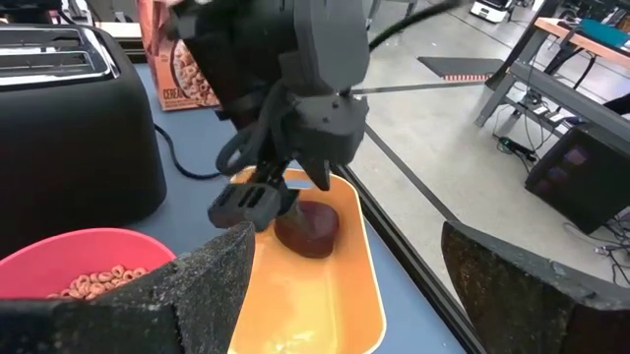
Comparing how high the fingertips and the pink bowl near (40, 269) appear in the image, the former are higher.
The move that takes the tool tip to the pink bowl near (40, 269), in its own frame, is 23.0 cm to the left, 10.0 cm down and 11.3 cm forward.
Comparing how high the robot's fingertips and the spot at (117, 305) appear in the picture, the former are higher.
